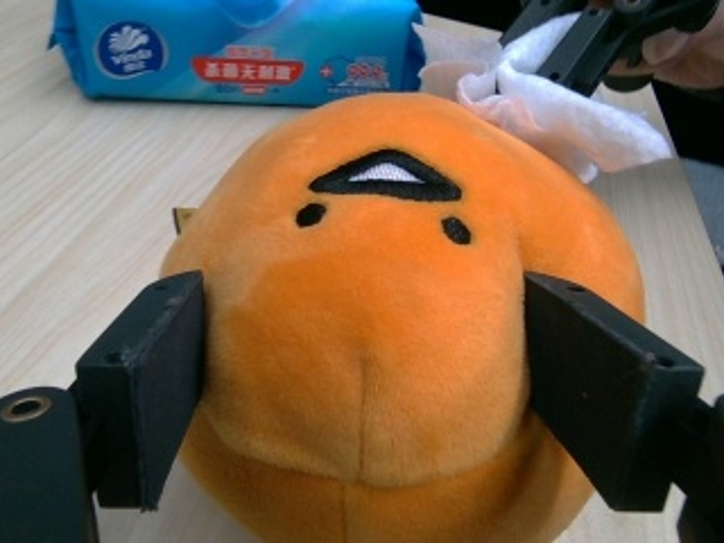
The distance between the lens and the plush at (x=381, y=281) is 7.8 cm.
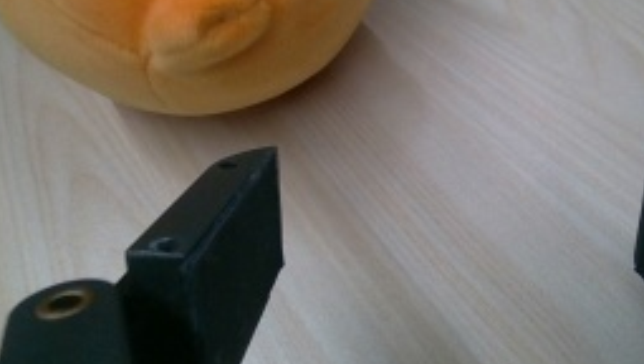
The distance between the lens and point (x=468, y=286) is 15.3 cm.
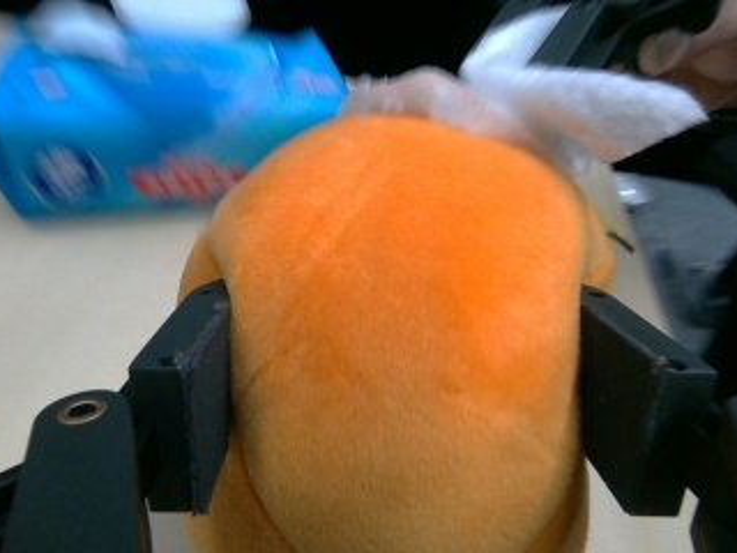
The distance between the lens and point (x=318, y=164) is 9.0 cm.
